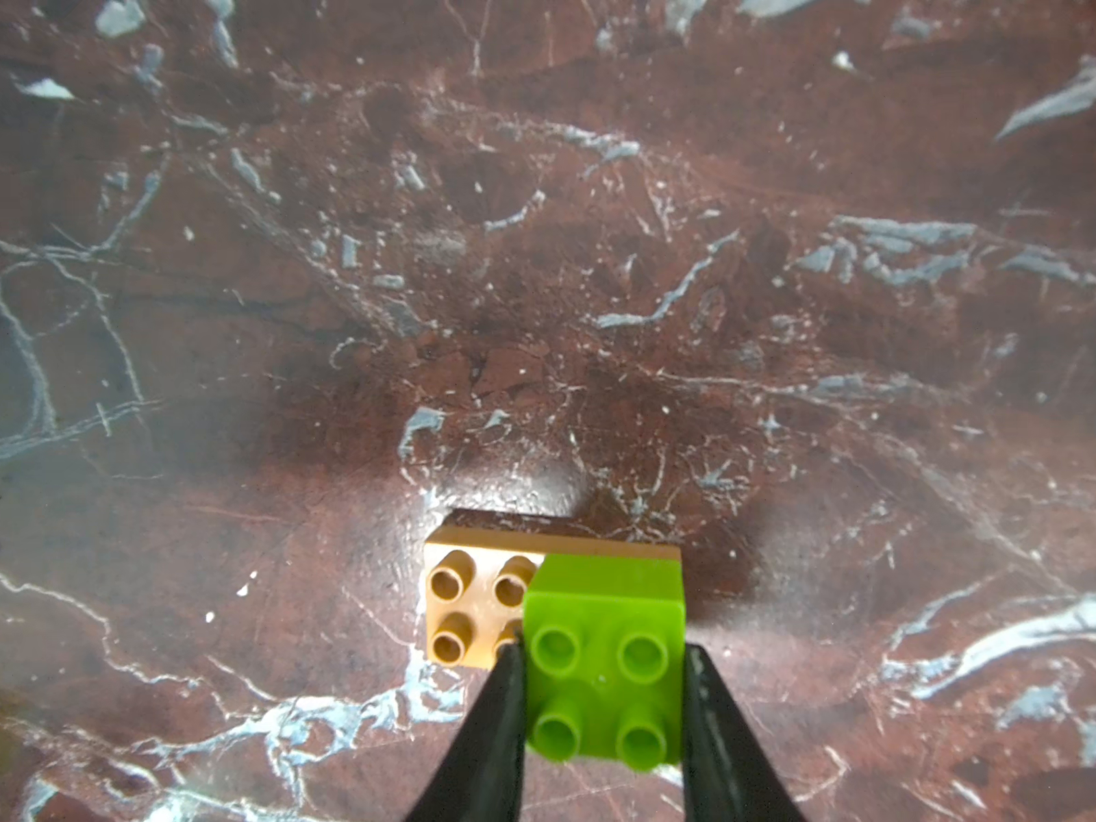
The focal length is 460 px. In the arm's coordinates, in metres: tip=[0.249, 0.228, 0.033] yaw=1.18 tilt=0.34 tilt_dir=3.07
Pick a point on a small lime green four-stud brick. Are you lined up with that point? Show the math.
Small lime green four-stud brick: pixel (605, 640)
Going straight down, the gripper lands at: (603, 667)
Error right in the picture: about 0.001 m
Error up in the picture: about 0.010 m
Picture right, in the arm's axes = (cos(yaw), sin(yaw)) = (cos(1.18), sin(1.18)) = (0.381, 0.925)
Picture up, in the arm's axes = (-sin(yaw), cos(yaw)) = (-0.925, 0.381)
Move = error right * picture right + error up * picture up = 0.001 * (0.381, 0.925) + 0.010 * (-0.925, 0.381) = (-0.009, 0.005) m
New position = tip + move = (0.249, 0.228) + (-0.009, 0.005) = (0.240, 0.233) m
Length of the move = sqrt((-0.009)^2 + 0.005^2) = 0.010 m
Lined up (within 0.02 m)? 0.010 < 0.02, so yes
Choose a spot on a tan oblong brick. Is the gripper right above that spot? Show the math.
Tan oblong brick: pixel (470, 605)
Going straight down, the gripper lands at: (603, 667)
Error right in the picture: about -0.035 m
Error up in the picture: about 0.001 m
Picture right, in the arm's axes = (cos(yaw), sin(yaw)) = (cos(1.18), sin(1.18)) = (0.381, 0.925)
Picture up, in the arm's axes = (-sin(yaw), cos(yaw)) = (-0.925, 0.381)
Move = error right * picture right + error up * picture up = -0.035 * (0.381, 0.925) + 0.001 * (-0.925, 0.381) = (-0.014, -0.032) m
New position = tip + move = (0.249, 0.228) + (-0.014, -0.032) = (0.235, 0.196) m
Length of the move = sqrt((-0.014)^2 + (-0.032)^2) = 0.035 m
Lined up (within 0.02 m)? 0.035 >= 0.02, so no
